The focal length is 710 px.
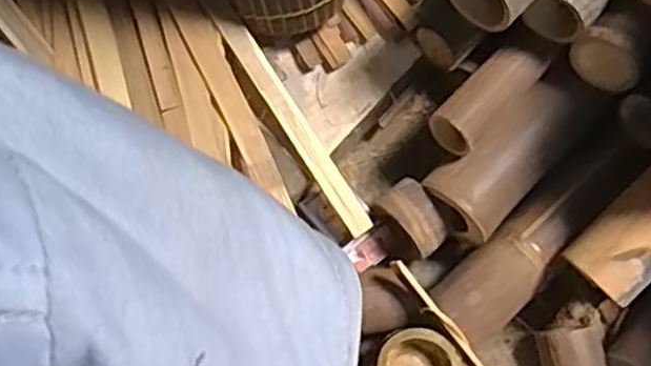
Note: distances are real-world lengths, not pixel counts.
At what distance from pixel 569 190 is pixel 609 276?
0.326 ft

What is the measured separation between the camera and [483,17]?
0.589 metres

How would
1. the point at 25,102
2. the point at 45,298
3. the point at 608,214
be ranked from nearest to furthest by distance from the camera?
the point at 45,298 → the point at 25,102 → the point at 608,214

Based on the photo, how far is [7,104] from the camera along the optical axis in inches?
5.10

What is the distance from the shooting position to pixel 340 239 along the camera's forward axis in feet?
2.278

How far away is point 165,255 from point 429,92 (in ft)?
2.065

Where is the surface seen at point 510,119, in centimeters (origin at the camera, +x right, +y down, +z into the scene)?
(17.3, -5.9, 66.8)

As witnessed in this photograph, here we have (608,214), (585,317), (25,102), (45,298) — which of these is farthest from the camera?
(585,317)

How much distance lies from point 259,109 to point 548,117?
0.898 ft

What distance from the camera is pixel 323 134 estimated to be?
68.9cm

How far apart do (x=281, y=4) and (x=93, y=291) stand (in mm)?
549

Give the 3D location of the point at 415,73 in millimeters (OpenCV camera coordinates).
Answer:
(92, -112, 734)

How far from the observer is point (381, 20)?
2.336 feet

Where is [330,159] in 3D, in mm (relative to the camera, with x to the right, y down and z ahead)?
(5, -23, 691)

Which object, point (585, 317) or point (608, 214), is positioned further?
point (585, 317)

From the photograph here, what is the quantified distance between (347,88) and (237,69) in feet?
0.356

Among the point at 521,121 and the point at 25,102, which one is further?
the point at 521,121

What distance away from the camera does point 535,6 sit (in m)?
0.615

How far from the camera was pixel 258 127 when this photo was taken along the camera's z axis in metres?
0.681

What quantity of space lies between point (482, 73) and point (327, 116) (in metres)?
0.150

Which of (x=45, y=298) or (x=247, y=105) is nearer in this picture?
(x=45, y=298)

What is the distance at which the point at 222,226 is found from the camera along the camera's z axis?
199 millimetres

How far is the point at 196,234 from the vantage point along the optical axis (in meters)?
0.184
